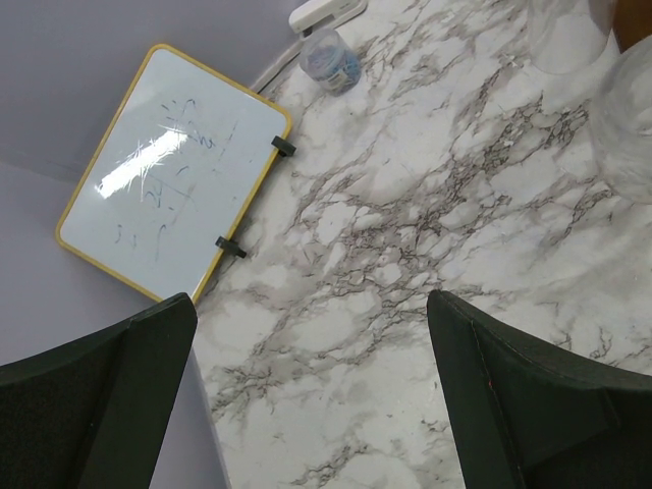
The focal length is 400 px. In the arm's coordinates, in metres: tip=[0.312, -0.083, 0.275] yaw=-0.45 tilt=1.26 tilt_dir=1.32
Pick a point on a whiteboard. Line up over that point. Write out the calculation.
Whiteboard: pixel (184, 157)
Spot straight below the gripper: (470, 347)
Gap right in the image ~ -0.311 m
Gap up in the image ~ 0.251 m
Image right, in the arm's axes = (cos(yaw), sin(yaw)) = (cos(-0.45), sin(-0.45)) = (0.900, -0.435)
Image up, in the arm's axes = (-sin(yaw), cos(yaw)) = (0.435, 0.900)
Move = gap right * image right + gap up * image up = -0.311 * (0.900, -0.435) + 0.251 * (0.435, 0.900) = (-0.171, 0.361) m
New position = tip + move = (0.312, -0.083) + (-0.171, 0.361) = (0.141, 0.278) m
Length of the move = sqrt((-0.171)**2 + 0.361**2) = 0.399 m
Already lined up (within 0.02 m)? 0.399 >= 0.02, so no
